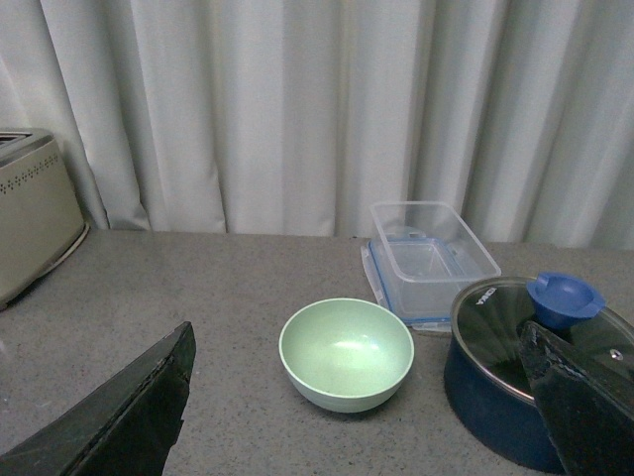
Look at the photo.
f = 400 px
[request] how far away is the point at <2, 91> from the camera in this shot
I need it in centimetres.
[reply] 58.7 centimetres.
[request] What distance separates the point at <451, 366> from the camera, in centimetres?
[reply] About 39.2 centimetres.
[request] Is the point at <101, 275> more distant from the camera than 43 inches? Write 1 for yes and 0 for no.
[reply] 0
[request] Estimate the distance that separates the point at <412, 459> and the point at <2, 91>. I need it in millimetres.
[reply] Straight line: 739 millimetres.
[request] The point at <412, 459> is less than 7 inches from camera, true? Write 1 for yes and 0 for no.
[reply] 0
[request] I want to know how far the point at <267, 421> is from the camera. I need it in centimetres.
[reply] Maybe 38.6 centimetres.
